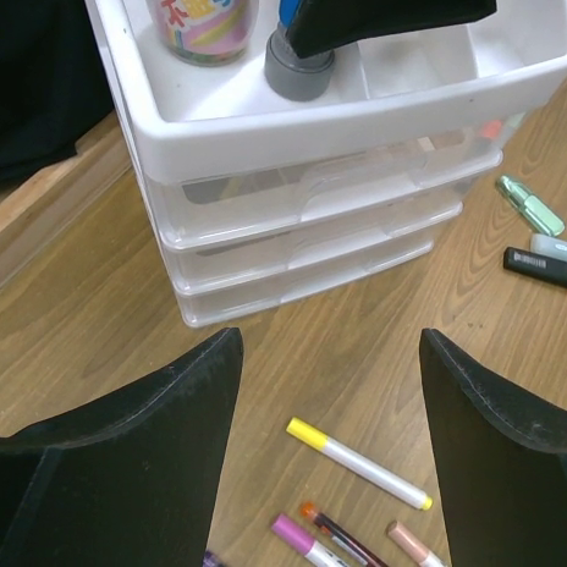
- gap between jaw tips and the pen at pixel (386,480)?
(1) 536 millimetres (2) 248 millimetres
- 2
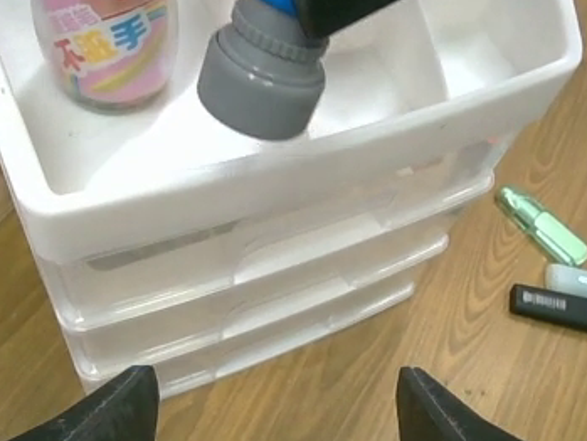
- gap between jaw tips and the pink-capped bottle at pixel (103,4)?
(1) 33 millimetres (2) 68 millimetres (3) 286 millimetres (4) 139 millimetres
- 4
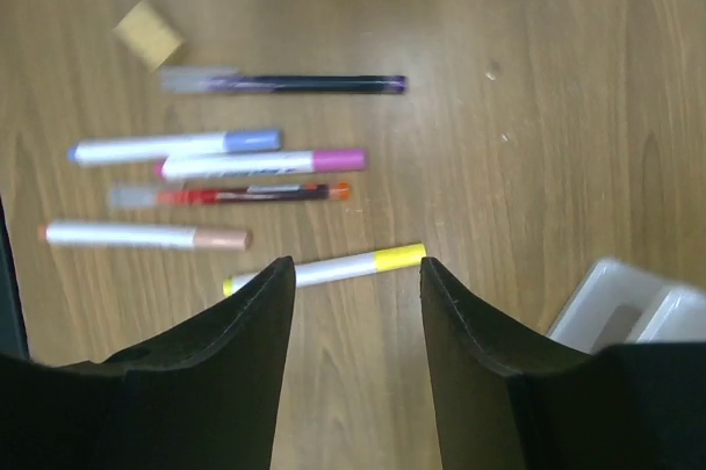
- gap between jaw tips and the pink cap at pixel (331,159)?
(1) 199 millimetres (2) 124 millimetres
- 2
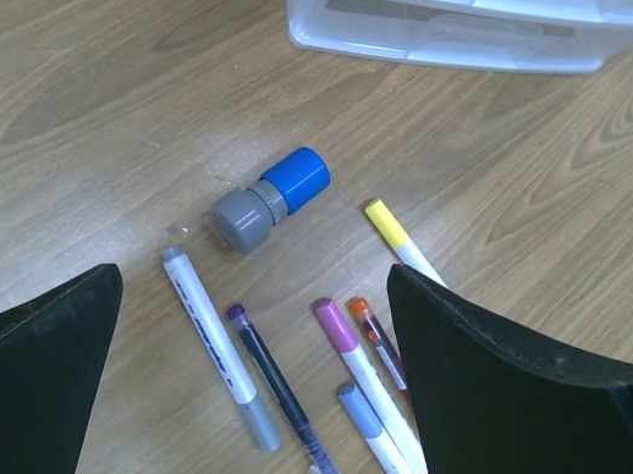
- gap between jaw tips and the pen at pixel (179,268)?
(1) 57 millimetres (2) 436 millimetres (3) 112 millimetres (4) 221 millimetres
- 3
